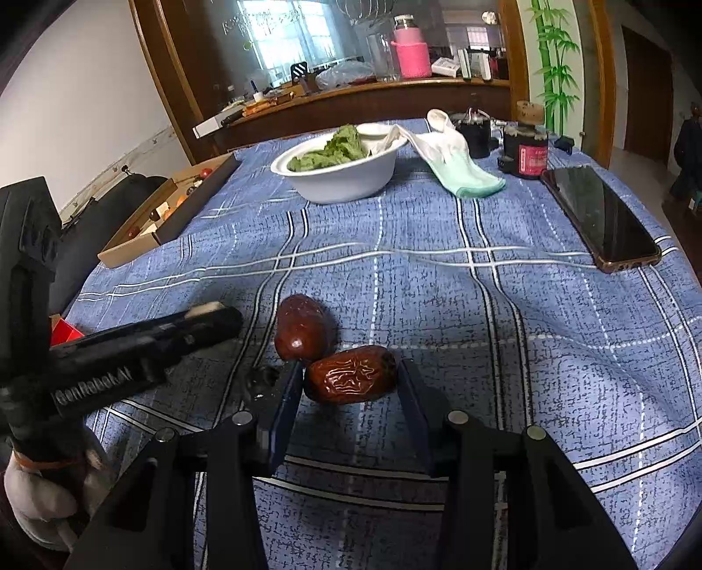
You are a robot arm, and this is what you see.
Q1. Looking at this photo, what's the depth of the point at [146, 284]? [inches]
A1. Looks like 10.7 in.

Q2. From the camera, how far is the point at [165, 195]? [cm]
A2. The camera is 49.4 cm from the point at [165, 195].

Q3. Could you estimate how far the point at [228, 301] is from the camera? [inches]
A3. Roughly 7.9 in.

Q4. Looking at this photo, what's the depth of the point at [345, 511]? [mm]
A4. I'd estimate 91 mm.

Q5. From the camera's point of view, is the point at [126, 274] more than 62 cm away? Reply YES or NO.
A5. NO

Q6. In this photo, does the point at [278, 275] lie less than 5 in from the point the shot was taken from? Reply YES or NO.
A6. NO

